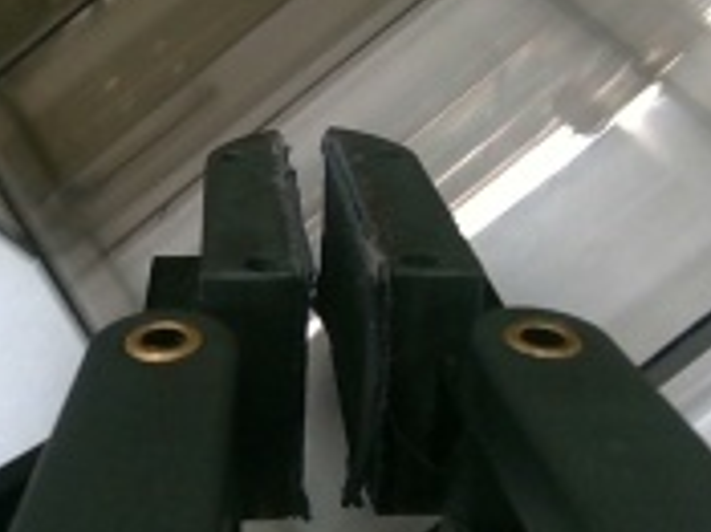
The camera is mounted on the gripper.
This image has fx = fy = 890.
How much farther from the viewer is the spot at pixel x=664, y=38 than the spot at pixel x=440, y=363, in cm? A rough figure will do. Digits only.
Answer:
4
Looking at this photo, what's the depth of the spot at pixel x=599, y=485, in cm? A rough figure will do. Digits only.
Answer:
6
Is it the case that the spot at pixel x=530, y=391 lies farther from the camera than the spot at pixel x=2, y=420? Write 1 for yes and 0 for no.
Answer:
0
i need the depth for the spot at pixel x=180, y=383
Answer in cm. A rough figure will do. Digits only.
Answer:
7
